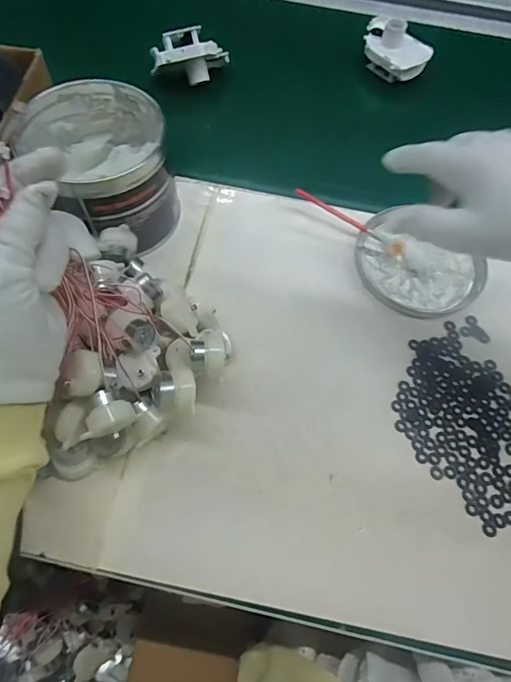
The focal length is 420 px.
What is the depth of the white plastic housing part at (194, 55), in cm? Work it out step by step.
Edge pixels: (150, 54), (229, 54)
Physical size ≈ 9.8 cm
Size in pixels = 229 − 150 = 79 px
Depth = focal length × physical size / size in pixels = 420 × 9.8 / 79 = 52.1 cm
